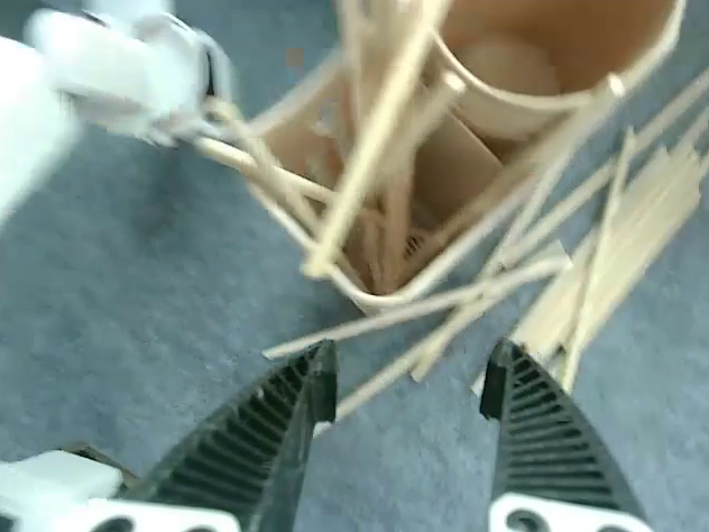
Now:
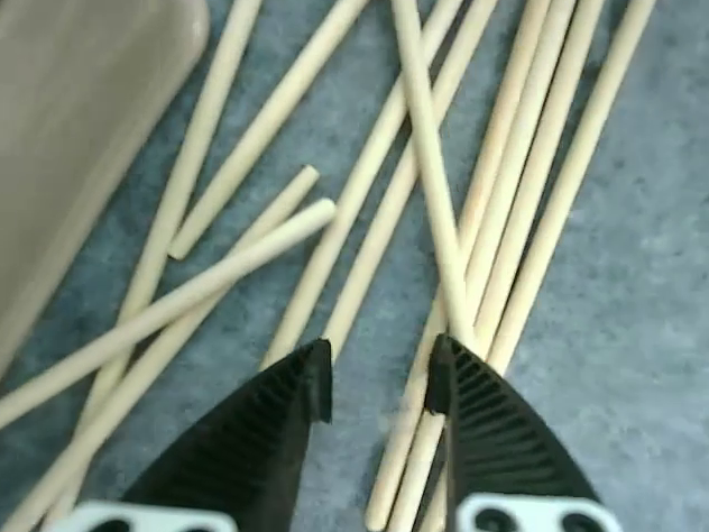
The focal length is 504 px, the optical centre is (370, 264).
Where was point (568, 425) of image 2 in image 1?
[640, 381]
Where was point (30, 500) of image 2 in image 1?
[408, 349]
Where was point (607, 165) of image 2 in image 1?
[674, 275]
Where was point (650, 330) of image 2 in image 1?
[683, 349]
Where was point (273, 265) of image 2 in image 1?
[524, 281]
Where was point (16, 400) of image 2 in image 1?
[418, 306]
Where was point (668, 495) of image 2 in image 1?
[682, 427]
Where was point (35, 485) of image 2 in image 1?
[409, 344]
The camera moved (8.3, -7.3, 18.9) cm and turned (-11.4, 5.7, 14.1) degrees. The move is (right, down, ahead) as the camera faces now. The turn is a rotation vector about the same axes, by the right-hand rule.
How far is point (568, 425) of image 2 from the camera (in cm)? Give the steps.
In image 1: (640, 381)
Lens distortion: small
Without the rotation = (640, 381) rotated by (11.4, -5.7, -14.1) degrees = (583, 218)
Disparity in y = 218 - 425 = -207 px
Pixels from centre = 218 - 264 = -46 px
Depth = (focal length * move down - pixels from centre * move ahead) / disparity = (504 * (-7.3) - (-46) * 18.9) / (-207) = (-3679.2 - (-869.4)) / (-207) = -2809.8 / (-207) = 13.6 cm
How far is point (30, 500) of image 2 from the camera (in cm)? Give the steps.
In image 1: (408, 349)
Lens distortion: small
Without the rotation = (408, 349) rotated by (11.4, -5.7, -14.1) degrees = (365, 243)
Disparity in x = 365 - 30 = 335 px
Pixels from centre = 365 - 370 = -5 px
Depth = (focal length * move right - pixels from centre * move ahead) / disparity = (504 * 8.3 - (-5) * 18.9) / 335 = (4183.2 - (-94.5)) / 335 = 4277.7 / 335 = 12.8 cm
